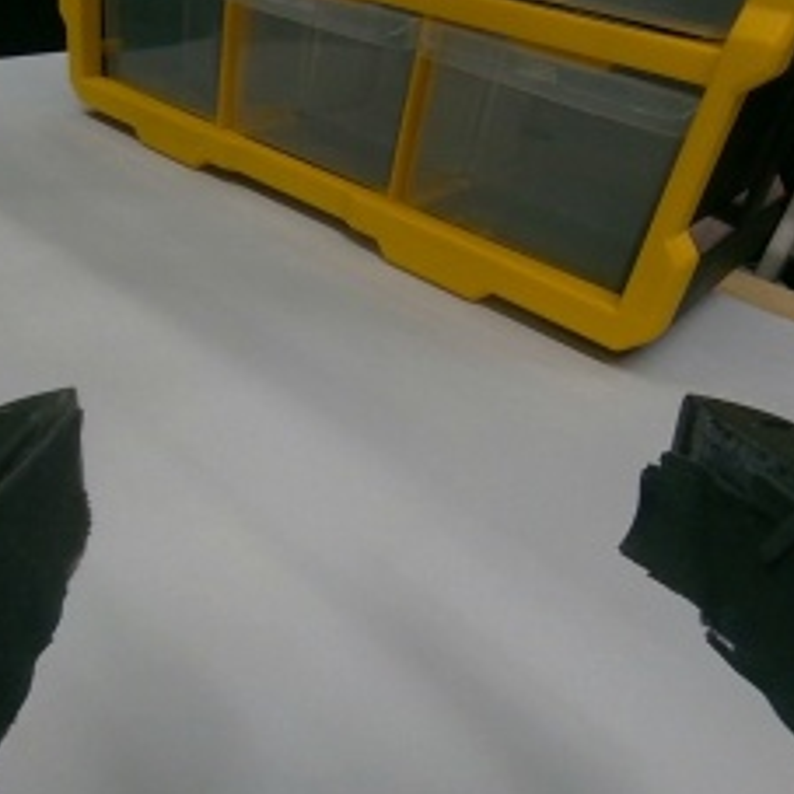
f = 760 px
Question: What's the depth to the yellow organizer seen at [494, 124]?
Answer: 317 mm

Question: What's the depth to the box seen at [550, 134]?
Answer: 302 mm

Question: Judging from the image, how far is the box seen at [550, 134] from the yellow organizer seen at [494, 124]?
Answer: 26 mm

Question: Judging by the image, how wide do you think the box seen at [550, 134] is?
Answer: 106 mm

